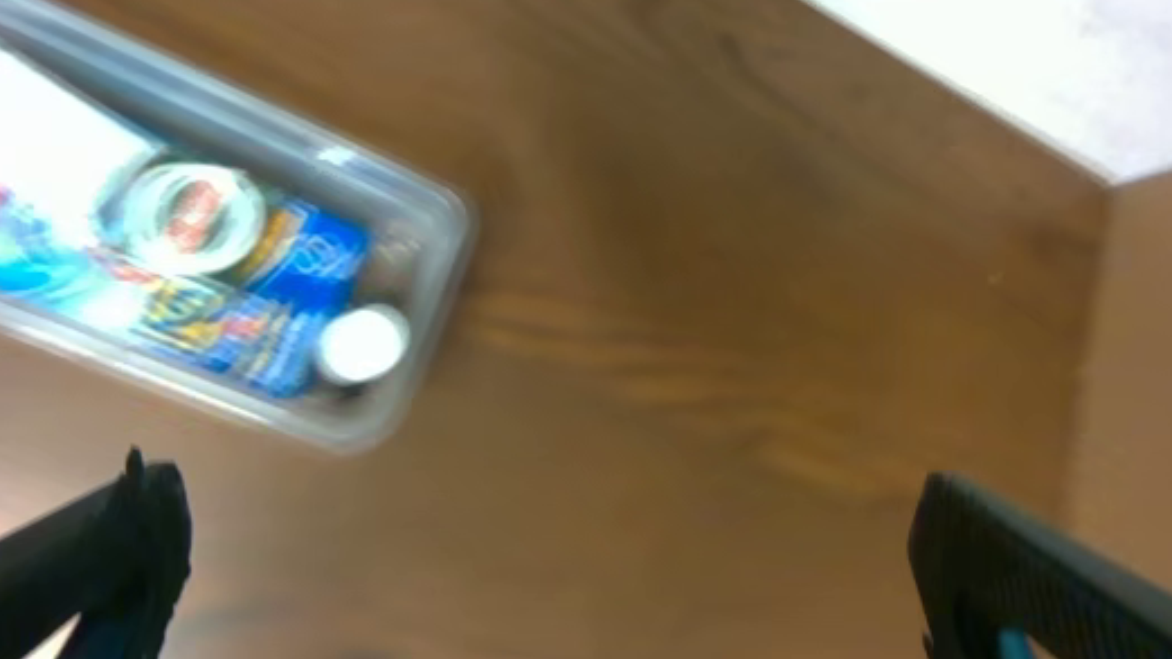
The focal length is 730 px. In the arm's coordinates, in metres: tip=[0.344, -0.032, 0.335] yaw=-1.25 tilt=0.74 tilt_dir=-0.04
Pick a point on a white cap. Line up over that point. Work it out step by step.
White cap: pixel (363, 340)
Spot straight below the gripper: (365, 467)
Offset right in the picture ≈ -0.013 m
Offset up in the picture ≈ 0.057 m
Picture right, in the arm's axes = (cos(yaw), sin(yaw)) = (cos(-1.25), sin(-1.25)) = (0.315, -0.949)
Picture up, in the arm's axes = (-sin(yaw), cos(yaw)) = (0.949, 0.315)
Move = offset right × picture right + offset up × picture up = -0.013 × (0.315, -0.949) + 0.057 × (0.949, 0.315) = (0.050, 0.030) m
Goal = tip + move = (0.344, -0.032) + (0.050, 0.030) = (0.394, -0.002) m
Distance to move = √(0.050² + 0.030²) = 0.058 m
Lined up to begin with (within 0.02 m)? 0.058 ≥ 0.02, so no
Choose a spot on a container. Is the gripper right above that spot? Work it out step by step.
Container: pixel (208, 120)
Spot straight below the gripper: (365, 467)
Offset right in the picture ≈ -0.106 m
Offset up in the picture ≈ 0.198 m
Picture right, in the arm's axes = (cos(yaw), sin(yaw)) = (cos(-1.25), sin(-1.25)) = (0.315, -0.949)
Picture up, in the arm's axes = (-sin(yaw), cos(yaw)) = (0.949, 0.315)
Move = offset right × picture right + offset up × picture up = -0.106 × (0.315, -0.949) + 0.198 × (0.949, 0.315) = (0.155, 0.163) m
Goal = tip + move = (0.344, -0.032) + (0.155, 0.163) = (0.499, 0.131) m
Distance to move = √(0.155² + 0.163²) = 0.225 m
Lined up (within 0.02 m)? 0.225 ≥ 0.02, so no
